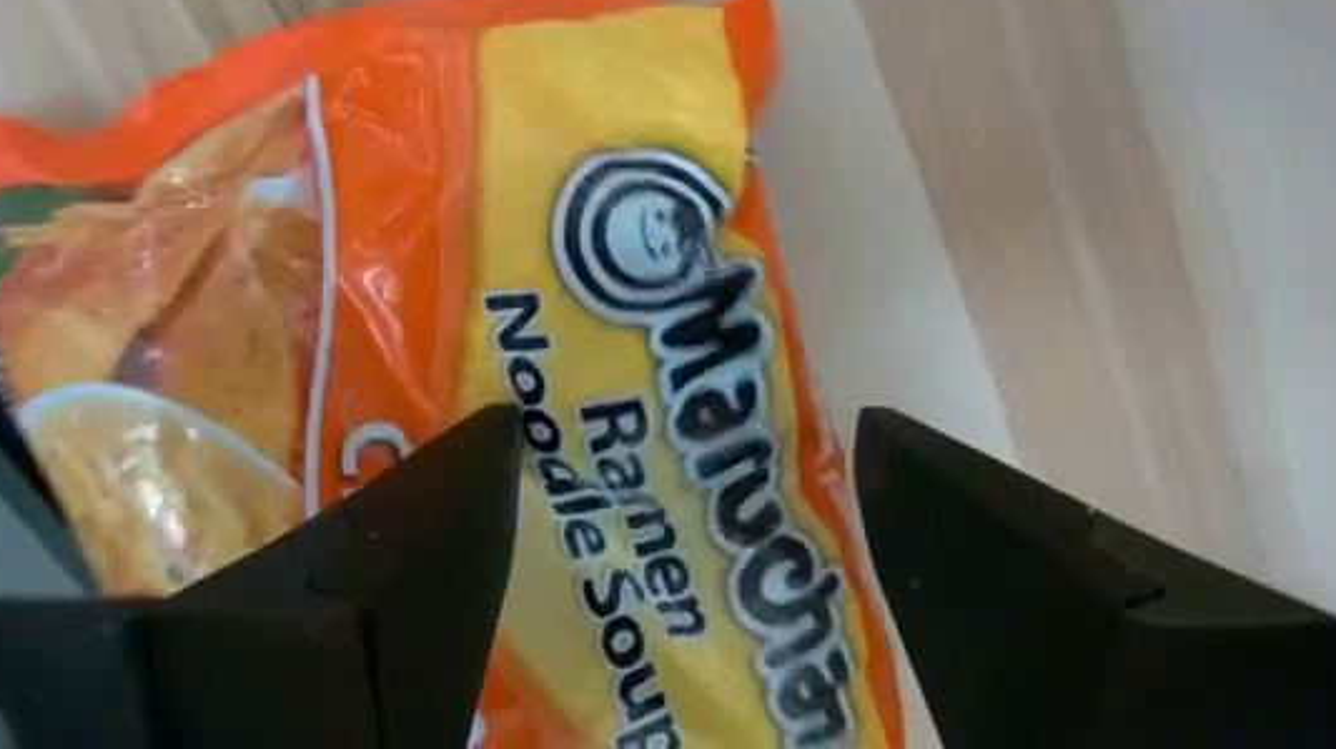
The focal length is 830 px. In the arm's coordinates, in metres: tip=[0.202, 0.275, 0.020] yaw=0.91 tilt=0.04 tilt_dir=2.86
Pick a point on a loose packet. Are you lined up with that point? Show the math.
Loose packet: pixel (552, 349)
Where the gripper would land: (686, 443)
Gap right in the picture ≈ -0.017 m
Gap up in the picture ≈ 0.014 m
Picture right, in the arm's axes = (cos(yaw), sin(yaw)) = (cos(0.91), sin(0.91)) = (0.614, 0.790)
Picture up, in the arm's axes = (-sin(yaw), cos(yaw)) = (-0.790, 0.614)
Move = gap right × picture right + gap up × picture up = -0.017 × (0.614, 0.790) + 0.014 × (-0.790, 0.614) = (-0.021, -0.005) m
Goal = tip + move = (0.202, 0.275) + (-0.021, -0.005) = (0.181, 0.270) m
Distance to move = √((-0.021)² + (-0.005)²) = 0.022 m
Lined up (within 0.02 m)? 0.022 ≥ 0.02, so no
